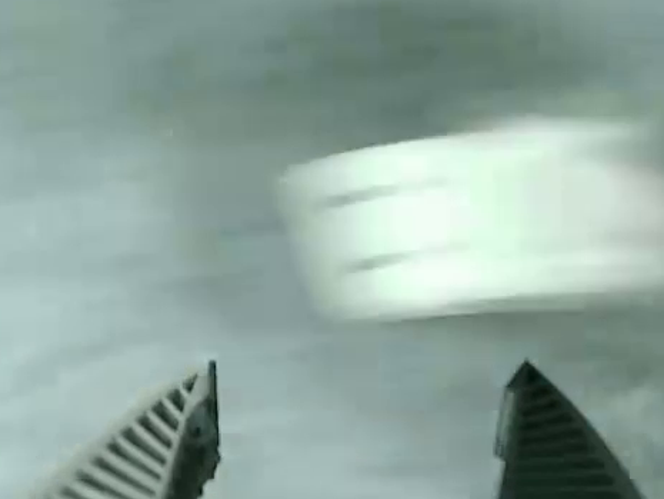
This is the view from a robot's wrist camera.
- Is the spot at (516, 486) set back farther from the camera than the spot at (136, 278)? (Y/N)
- N
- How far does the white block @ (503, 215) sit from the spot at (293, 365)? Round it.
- roughly 5 centimetres
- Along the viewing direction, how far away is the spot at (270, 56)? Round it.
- roughly 13 centimetres
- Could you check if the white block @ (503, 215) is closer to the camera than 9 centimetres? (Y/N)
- N
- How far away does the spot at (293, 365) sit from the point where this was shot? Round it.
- roughly 14 centimetres
